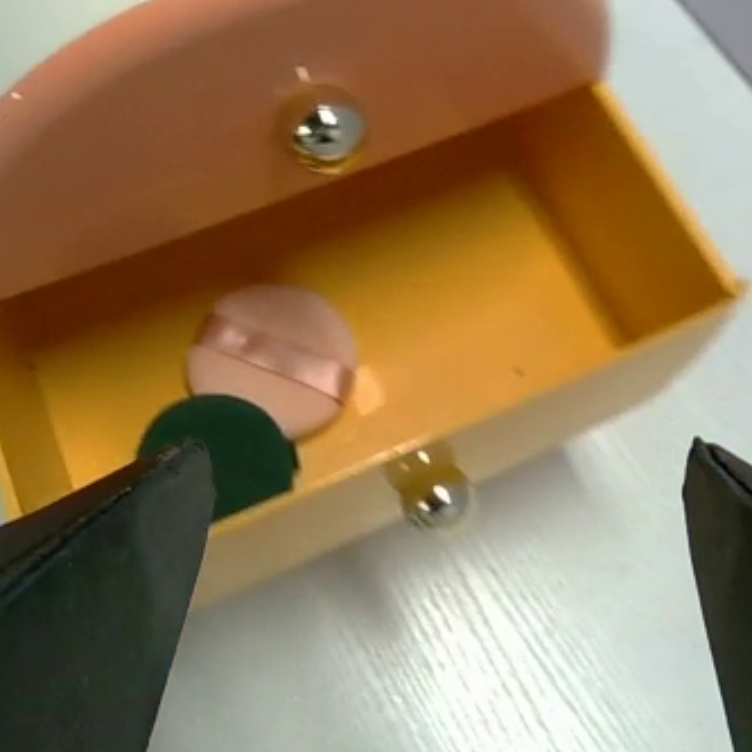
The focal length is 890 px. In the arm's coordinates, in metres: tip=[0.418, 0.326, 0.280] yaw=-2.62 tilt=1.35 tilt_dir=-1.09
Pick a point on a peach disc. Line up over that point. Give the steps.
Peach disc: pixel (276, 353)
Spot straight below the gripper: (374, 667)
Offset right in the image ≈ -0.045 m
Offset up in the image ≈ 0.090 m
Image right, in the arm's axes = (cos(yaw), sin(yaw)) = (cos(-2.62), sin(-2.62)) = (-0.867, -0.498)
Image up, in the arm's axes = (-sin(yaw), cos(yaw)) = (0.498, -0.867)
Move = offset right × image right + offset up × image up = -0.045 × (-0.867, -0.498) + 0.090 × (0.498, -0.867) = (0.084, -0.056) m
New position = tip + move = (0.418, 0.326) + (0.084, -0.056) = (0.502, 0.270) m
Distance to move = √(0.084² + (-0.056)²) = 0.101 m
Lined up to begin with (within 0.02 m)? 0.101 ≥ 0.02, so no
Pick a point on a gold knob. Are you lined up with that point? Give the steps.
Gold knob: pixel (432, 488)
Spot straight below the gripper: (374, 667)
Offset right in the image ≈ 0.009 m
Offset up in the image ≈ 0.035 m
Image right, in the arm's axes = (cos(yaw), sin(yaw)) = (cos(-2.62), sin(-2.62)) = (-0.867, -0.498)
Image up, in the arm's axes = (-sin(yaw), cos(yaw)) = (0.498, -0.867)
Move = offset right × image right + offset up × image up = 0.009 × (-0.867, -0.498) + 0.035 × (0.498, -0.867) = (0.010, -0.035) m
New position = tip + move = (0.418, 0.326) + (0.010, -0.035) = (0.428, 0.291) m
Distance to move = √(0.010² + (-0.035)²) = 0.036 m
Lined up (within 0.02 m)? 0.036 ≥ 0.02, so no
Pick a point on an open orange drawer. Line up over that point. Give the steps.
Open orange drawer: pixel (619, 274)
Spot straight below the gripper: (374, 667)
Offset right in the image ≈ 0.078 m
Offset up in the image ≈ 0.127 m
Image right, in the arm's axes = (cos(yaw), sin(yaw)) = (cos(-2.62), sin(-2.62)) = (-0.867, -0.498)
Image up, in the arm's axes = (-sin(yaw), cos(yaw)) = (0.498, -0.867)
Move = offset right × image right + offset up × image up = 0.078 × (-0.867, -0.498) + 0.127 × (0.498, -0.867) = (-0.004, -0.149) m
New position = tip + move = (0.418, 0.326) + (-0.004, -0.149) = (0.414, 0.177) m
Distance to move = √((-0.004)² + (-0.149)²) = 0.149 m
Lined up to begin with (within 0.02 m)? 0.149 ≥ 0.02, so no
